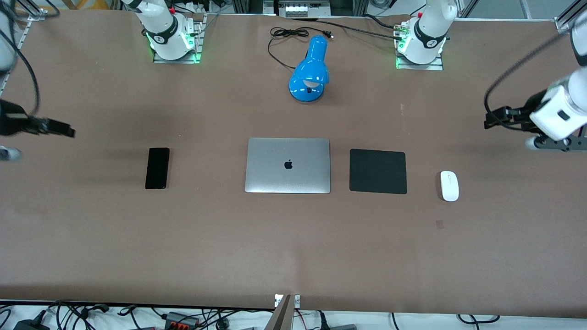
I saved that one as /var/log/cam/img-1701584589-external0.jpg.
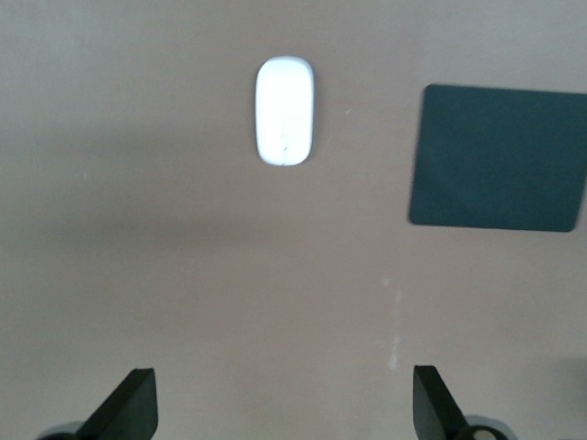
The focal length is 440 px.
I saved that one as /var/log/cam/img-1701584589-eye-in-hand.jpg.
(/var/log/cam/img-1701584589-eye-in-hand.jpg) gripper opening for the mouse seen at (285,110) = 6 centimetres
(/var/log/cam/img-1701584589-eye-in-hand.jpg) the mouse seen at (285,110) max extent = 12 centimetres
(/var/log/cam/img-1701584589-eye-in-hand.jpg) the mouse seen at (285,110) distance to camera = 47 centimetres
